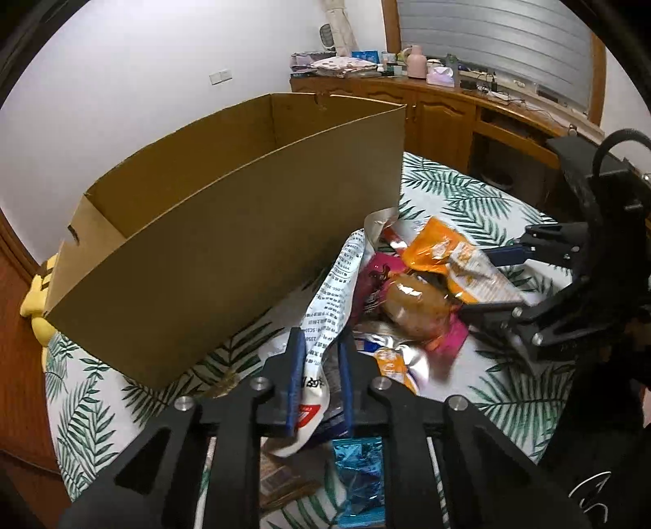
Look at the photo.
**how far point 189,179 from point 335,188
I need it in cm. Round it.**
24

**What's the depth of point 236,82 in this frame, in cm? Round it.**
144

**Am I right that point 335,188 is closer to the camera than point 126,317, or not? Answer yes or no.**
No.

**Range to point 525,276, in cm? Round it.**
19

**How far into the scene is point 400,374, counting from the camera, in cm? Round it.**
15

